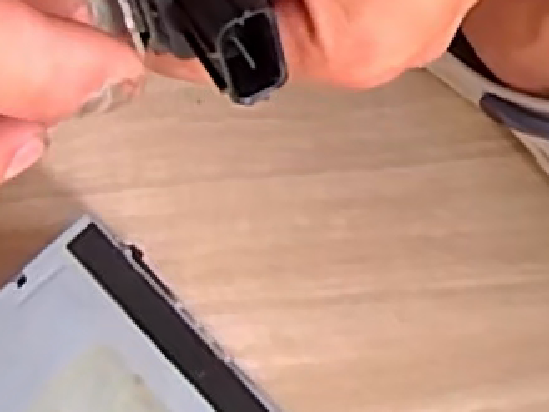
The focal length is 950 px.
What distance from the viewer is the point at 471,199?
58.4 centimetres

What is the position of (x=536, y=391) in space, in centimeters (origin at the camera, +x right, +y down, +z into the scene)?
(15.1, 10.5, 55.4)

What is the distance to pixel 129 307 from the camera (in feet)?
1.527

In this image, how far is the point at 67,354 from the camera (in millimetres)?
464

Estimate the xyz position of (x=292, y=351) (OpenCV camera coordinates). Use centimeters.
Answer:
(1.1, 8.3, 56.0)

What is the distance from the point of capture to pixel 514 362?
21.95 inches

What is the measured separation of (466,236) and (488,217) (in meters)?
0.018

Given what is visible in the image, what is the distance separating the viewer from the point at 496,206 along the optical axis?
58.1 centimetres

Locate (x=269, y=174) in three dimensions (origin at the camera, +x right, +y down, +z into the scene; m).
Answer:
(-0.003, -0.021, 0.601)

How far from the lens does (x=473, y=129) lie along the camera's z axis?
24.70 inches

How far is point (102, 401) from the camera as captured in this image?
0.457m

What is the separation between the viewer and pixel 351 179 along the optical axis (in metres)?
0.601

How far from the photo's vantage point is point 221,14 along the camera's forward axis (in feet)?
0.625
